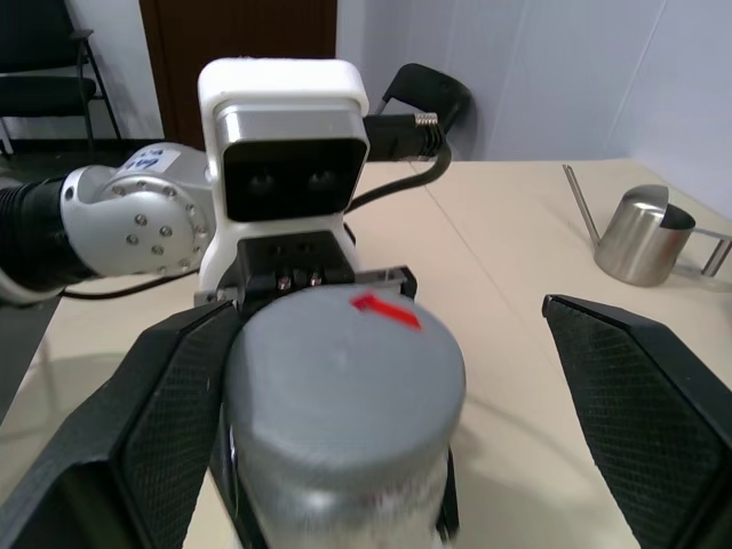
**Question:** Pick the nearer of pixel <32, 192> and the lid near <343, 363>.
(1) pixel <32, 192> (2) the lid near <343, 363>
**Answer:** 2

**Question:** Is pixel <649, 286> at a shallower depth than pixel <134, 254>?
(1) No (2) Yes
**Answer:** 1

**Question:** Which is farther away in this picture, pixel <484, 267> or pixel <363, 323>?
(1) pixel <363, 323> (2) pixel <484, 267>
**Answer:** 2

**Question:** Please report the distance between the lens and pixel <718, 311>.
(1) 17.3 inches (2) 25.1 inches
**Answer:** 1

**Question:** Camera-to-pixel <470, 442> range?
(1) 1.6 inches (2) 11.9 inches (3) 6.0 inches (4) 3.1 inches
**Answer:** 2

